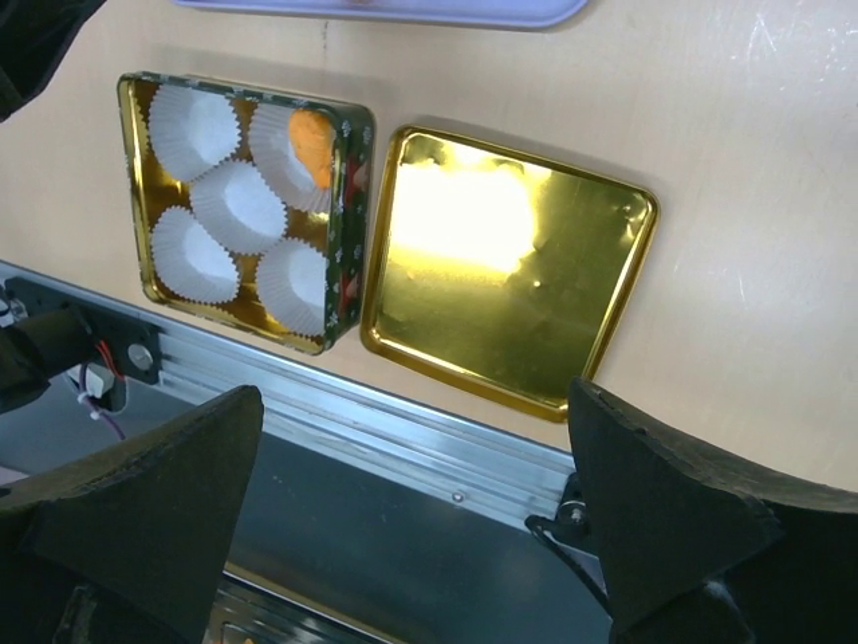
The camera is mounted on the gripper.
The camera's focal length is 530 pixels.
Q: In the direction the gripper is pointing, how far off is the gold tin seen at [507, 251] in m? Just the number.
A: 0.186
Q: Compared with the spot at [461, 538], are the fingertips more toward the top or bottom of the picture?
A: top
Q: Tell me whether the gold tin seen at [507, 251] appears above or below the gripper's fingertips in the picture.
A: above
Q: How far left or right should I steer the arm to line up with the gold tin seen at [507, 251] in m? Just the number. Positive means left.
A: -0.057
